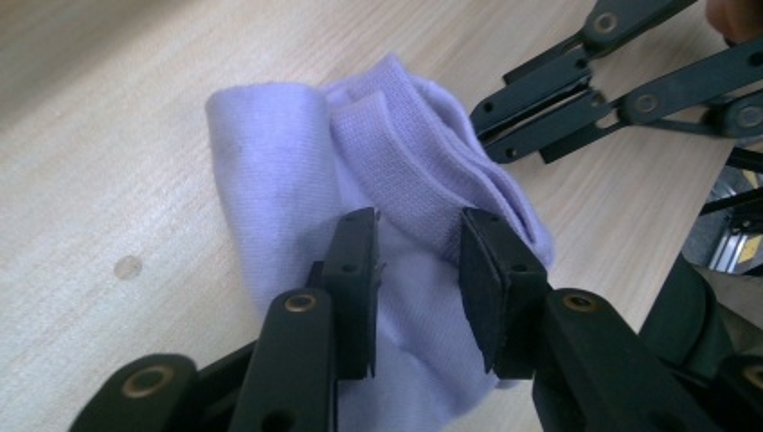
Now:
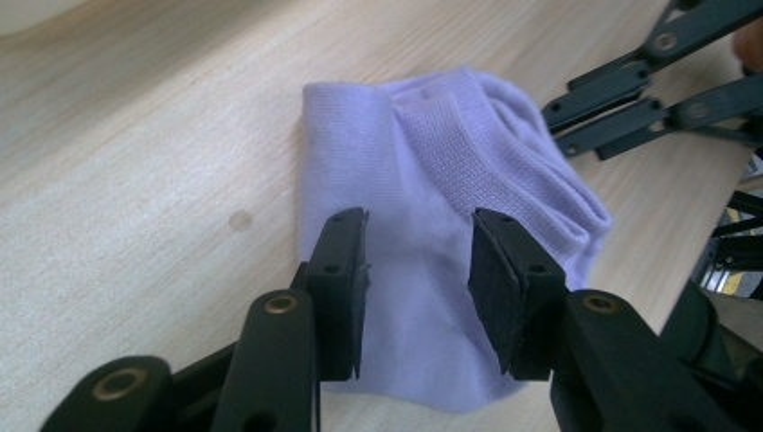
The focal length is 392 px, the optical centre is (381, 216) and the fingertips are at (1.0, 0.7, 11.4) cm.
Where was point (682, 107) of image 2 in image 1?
[629, 99]
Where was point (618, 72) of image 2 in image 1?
[556, 62]
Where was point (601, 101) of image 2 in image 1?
[538, 97]
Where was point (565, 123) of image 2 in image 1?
[499, 125]
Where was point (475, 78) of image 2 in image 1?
[403, 71]
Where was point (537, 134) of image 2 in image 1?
[465, 140]
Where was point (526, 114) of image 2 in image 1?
[453, 118]
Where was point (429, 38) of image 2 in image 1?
[346, 36]
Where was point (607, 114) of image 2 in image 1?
[546, 111]
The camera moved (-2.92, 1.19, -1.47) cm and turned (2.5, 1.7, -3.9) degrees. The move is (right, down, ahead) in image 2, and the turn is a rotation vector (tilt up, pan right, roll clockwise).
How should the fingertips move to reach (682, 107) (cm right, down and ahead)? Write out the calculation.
Same point in image 1: (629, 99)
Lens distortion: small
Corrected for the turn = (629, 99) rotated by (-2.5, -1.7, 3.9) degrees = (617, 135)
Shift in x = 617 - 682 = -65 px
Pixels from centre = 617 - 381 = 236 px
Depth = (focal length × move right - pixels from centre × move ahead) / shift = (392 × (-2.92) - 236 × (-1.47)) / (-65) = (-1144.64 - (-346.92)) / (-65) = -797.72 / (-65) = 12.3 cm
Right of the camera = (x - centre x) × depth / focal length = (682 - 381) × 12.3 / 392 = 9.4 cm
Down from the camera = (y - centre y) × depth / focal length = (107 - 216) × 12.3 / 392 = -3.4 cm
Offset = (right, down, depth) - fingertips = (9.4, -3.4, 12.3) - (1.0, 0.7, 11.4) = (8.4, -4.1, 0.9) cm
Is that point where the fingertips would close? no
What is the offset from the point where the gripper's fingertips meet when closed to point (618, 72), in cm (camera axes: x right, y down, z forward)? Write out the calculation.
Same point in image 1: (556, 62)
Lens distortion: small
Corrected for the turn = (556, 62) rotated by (-2.5, -1.7, 3.9) degrees = (549, 95)
Shift in x = 549 - 618 = -69 px
Pixels from centre = 549 - 381 = 168 px
Depth = (focal length × move right - pixels from centre × move ahead) / shift = (392 × (-2.92) - 168 × (-1.47)) / (-69) = (-1144.64 - (-246.96)) / (-69) = -897.68 / (-69) = 13.0 cm
Right of the camera = (x - centre x) × depth / focal length = (618 - 381) × 13.0 / 392 = 7.9 cm
Down from the camera = (y - centre y) × depth / focal length = (72 - 216) × 13.0 / 392 = -4.8 cm
Offset = (right, down, depth) - fingertips = (7.9, -4.8, 13.0) - (1.0, 0.7, 11.4) = (6.9, -5.5, 1.6) cm
Is that point where the fingertips would close? no
